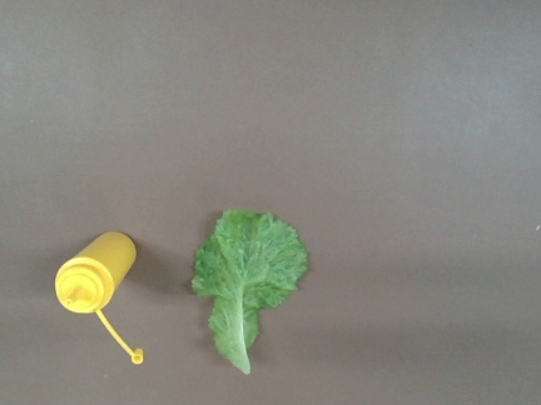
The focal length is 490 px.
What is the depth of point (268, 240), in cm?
51.5
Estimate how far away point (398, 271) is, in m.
0.54
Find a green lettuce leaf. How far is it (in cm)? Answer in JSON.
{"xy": [249, 264], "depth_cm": 51.3}
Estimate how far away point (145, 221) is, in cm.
52.2
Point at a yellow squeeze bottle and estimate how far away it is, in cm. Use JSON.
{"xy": [89, 278], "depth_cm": 38.3}
